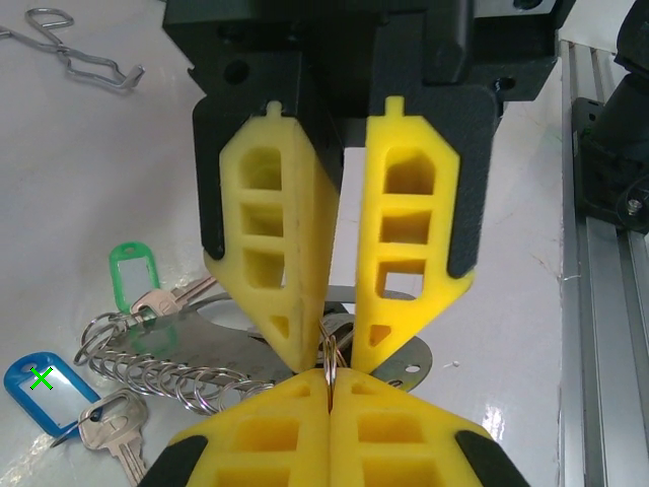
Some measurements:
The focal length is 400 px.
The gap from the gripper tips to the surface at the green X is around 0.153 m.
